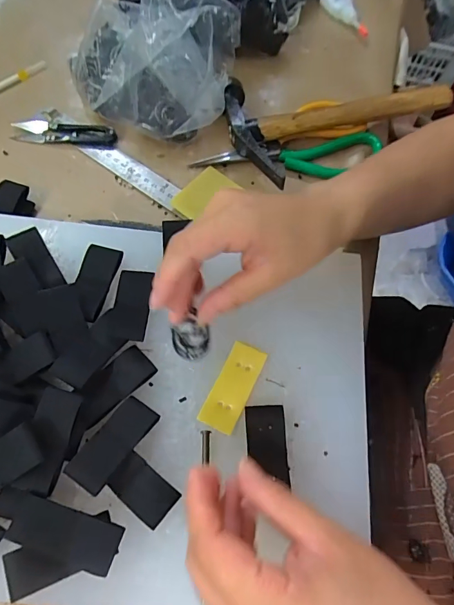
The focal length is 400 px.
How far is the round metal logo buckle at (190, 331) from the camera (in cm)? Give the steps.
Edge pixels: (193, 308), (193, 361)
Physical size ≈ 3.5 cm
Size in the image = 361 - 308 = 53 px
Depth = focal length * physical size / size in the image = 400 * 3.5 / 53 = 26.4 cm
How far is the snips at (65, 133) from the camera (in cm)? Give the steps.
Edge pixels: (12, 127), (118, 138)
Physical size ≈ 10.9 cm
Size in the image = sqrt((118 - 12)^2 + (138 - 127)^2) = 107 px
Depth = focal length * physical size / size in the image = 400 * 10.9 / 107 = 40.7 cm
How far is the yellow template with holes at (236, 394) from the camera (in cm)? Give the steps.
Edge pixels: (253, 347), (211, 429)
Physical size ≈ 6.4 cm
Size in the image = sqrt((253 - 211)^2 + (429 - 347)^2) = 92 px
Depth = focal length * physical size / size in the image = 400 * 6.4 / 92 = 27.8 cm
